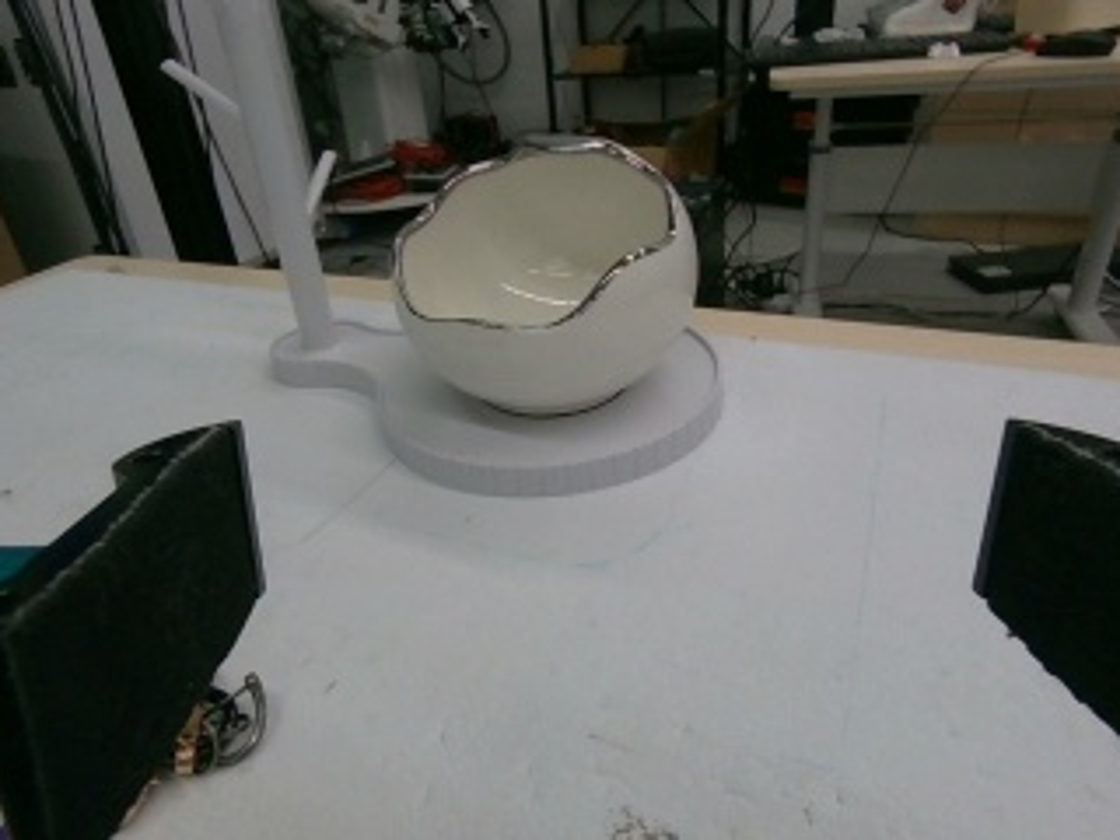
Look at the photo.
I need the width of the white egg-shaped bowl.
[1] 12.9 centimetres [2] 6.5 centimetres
[1]

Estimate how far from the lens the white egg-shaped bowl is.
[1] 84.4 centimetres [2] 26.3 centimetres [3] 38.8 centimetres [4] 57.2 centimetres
[3]

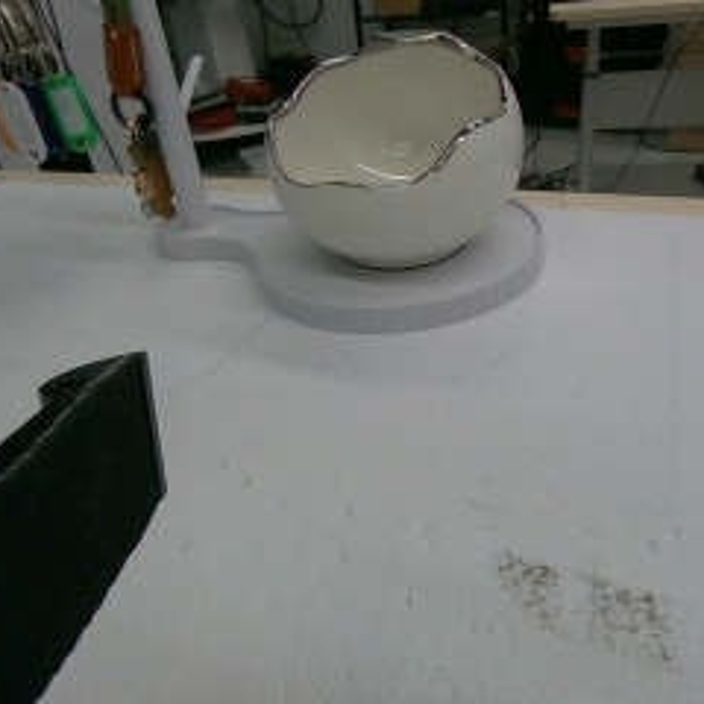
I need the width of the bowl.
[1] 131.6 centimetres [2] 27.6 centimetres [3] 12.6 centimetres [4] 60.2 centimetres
[3]

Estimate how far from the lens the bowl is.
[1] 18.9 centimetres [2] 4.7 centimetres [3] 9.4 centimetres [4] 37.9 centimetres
[4]

